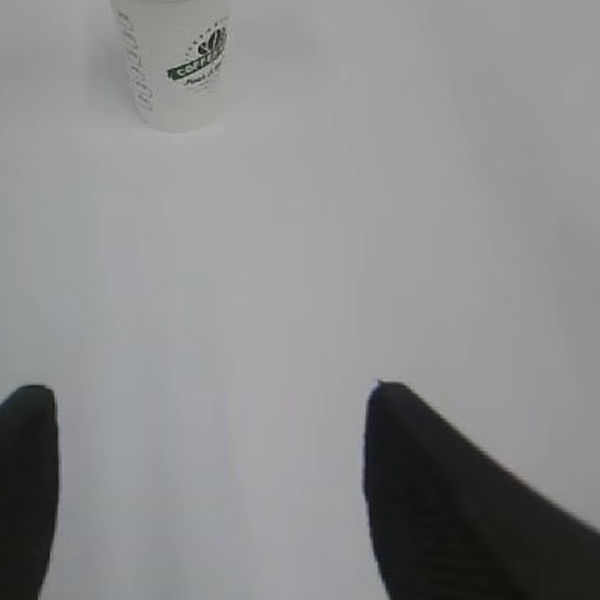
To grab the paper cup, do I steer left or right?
left
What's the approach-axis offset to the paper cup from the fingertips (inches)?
14
